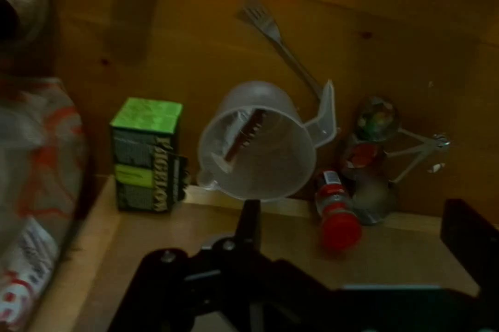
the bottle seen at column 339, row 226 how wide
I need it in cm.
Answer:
4.9 cm.
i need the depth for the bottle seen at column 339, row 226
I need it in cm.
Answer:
44.6 cm.
